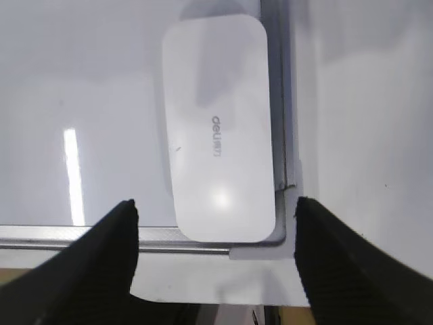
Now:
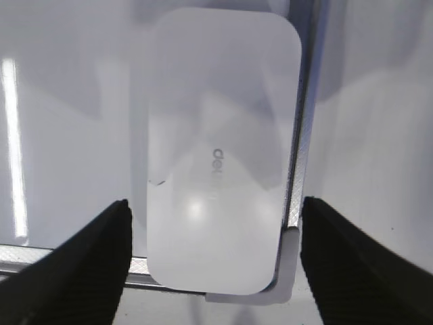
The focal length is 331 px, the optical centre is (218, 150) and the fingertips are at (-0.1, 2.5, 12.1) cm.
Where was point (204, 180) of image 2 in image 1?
[209, 142]
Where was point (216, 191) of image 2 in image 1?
[219, 151]
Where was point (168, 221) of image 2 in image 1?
[187, 179]
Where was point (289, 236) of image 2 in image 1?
[289, 193]
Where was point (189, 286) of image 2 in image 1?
[211, 237]
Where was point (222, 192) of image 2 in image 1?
[223, 152]
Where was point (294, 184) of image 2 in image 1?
[286, 148]
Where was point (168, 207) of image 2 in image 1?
[186, 168]
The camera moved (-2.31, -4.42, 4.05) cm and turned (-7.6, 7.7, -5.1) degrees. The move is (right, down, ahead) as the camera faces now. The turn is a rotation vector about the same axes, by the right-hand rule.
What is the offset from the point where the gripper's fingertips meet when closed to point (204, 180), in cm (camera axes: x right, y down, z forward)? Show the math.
Match in image 1: (209, 142)
Lens distortion: small
With the camera's turn undone = (209, 142) rotated by (7.6, -7.7, 5.1) degrees = (166, 94)
Disparity in y = 94 − 180 = -86 px
Pixels from centre = 94 − 150 = -56 px
Depth = (focal length × move down − pixels from centre × move ahead) ÷ disparity = (331 × (-4.42) − (-56) × 4.05) ÷ (-86) = (-1463.02 − (-226.8)) ÷ (-86) = -1236.22 ÷ (-86) = 14.4 cm
Right of the camera = (x − centre x) × depth ÷ focal length = (204 − 218) × 14.4 ÷ 331 = -0.6 cm
Down from the camera = (y − centre y) × depth ÷ focal length = (180 − 150) × 14.4 ÷ 331 = 1.3 cm
Offset = (right, down, depth) − fingertips = (-0.6, 1.3, 14.4) − (-0.1, 2.5, 12.1) = (-0.5, -1.2, 2.3) cm
Between the fingers? no
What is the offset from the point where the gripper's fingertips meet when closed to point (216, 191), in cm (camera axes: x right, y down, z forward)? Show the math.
Match in image 1: (219, 151)
Lens distortion: small
With the camera's turn undone = (219, 151) rotated by (7.6, -7.7, 5.1) degrees = (176, 105)
Disparity in y = 105 − 191 = -86 px
Pixels from centre = 105 − 150 = -45 px
Depth = (focal length × move down − pixels from centre × move ahead) ÷ disparity = (331 × (-4.42) − (-45) × 4.05) ÷ (-86) = (-1463.02 − (-182.25)) ÷ (-86) = -1280.77 ÷ (-86) = 14.9 cm
Right of the camera = (x − centre x) × depth ÷ focal length = (216 − 218) × 14.9 ÷ 331 = -0.1 cm
Down from the camera = (y − centre y) × depth ÷ focal length = (191 − 150) × 14.9 ÷ 331 = 1.8 cm
Offset = (right, down, depth) − fingertips = (-0.1, 1.8, 14.9) − (-0.1, 2.5, 12.1) = (0.0, -0.7, 2.8) cm
Between the fingers? no
